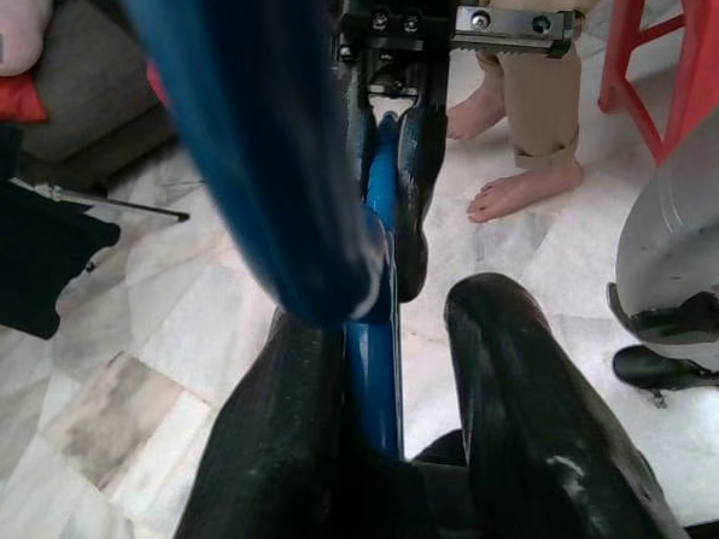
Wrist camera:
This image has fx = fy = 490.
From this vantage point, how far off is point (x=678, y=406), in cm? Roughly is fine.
73 cm.

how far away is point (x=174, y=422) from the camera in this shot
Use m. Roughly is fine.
1.15 m.

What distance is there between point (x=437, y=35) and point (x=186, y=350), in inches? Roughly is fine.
46 in.

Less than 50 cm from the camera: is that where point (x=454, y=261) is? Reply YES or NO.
NO.

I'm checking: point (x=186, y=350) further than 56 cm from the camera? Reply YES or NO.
YES.

